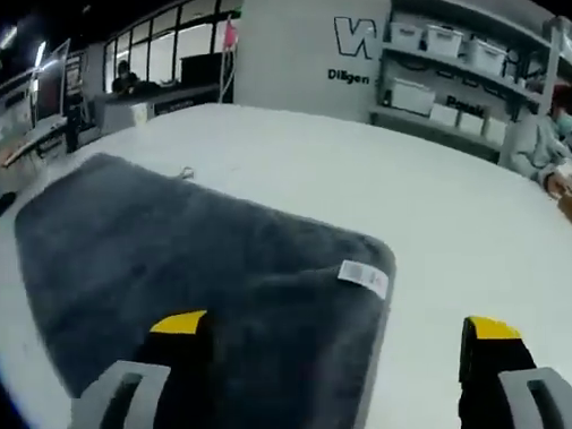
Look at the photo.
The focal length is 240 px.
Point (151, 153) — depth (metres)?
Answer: about 0.50 m
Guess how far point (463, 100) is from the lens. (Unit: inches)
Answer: about 67 in
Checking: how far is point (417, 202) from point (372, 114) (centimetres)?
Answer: about 210 cm
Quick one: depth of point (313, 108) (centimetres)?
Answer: about 249 cm
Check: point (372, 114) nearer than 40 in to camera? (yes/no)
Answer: no
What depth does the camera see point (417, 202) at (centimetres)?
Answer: about 36 cm
